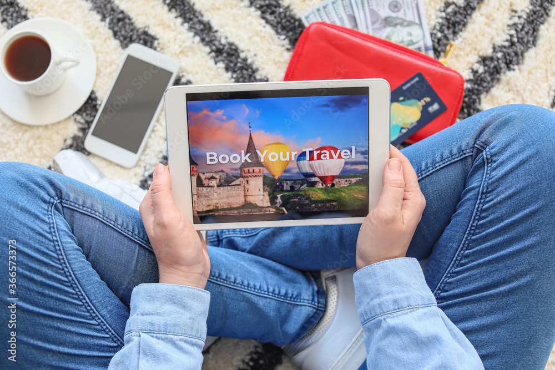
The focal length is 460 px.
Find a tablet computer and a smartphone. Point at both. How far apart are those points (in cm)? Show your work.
Tablet computer: pixel (277, 151), depth ≈ 39.0 cm
Smartphone: pixel (131, 106), depth ≈ 56.1 cm
Difference in the image plane ≈ 19.3 cm
Depth difference = 56.1 - 39.0 = 17.1 cm
Distance = √(difference in the image plane² + depth difference²) = √(19.3² + 17.1²) = 25.8 cm
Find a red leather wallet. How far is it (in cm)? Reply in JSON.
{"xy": [373, 64], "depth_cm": 54.4}
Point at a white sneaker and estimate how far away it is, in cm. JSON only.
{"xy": [96, 177], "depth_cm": 53.8}
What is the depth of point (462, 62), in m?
0.576
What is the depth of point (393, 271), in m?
0.367
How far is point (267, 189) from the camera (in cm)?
39.3
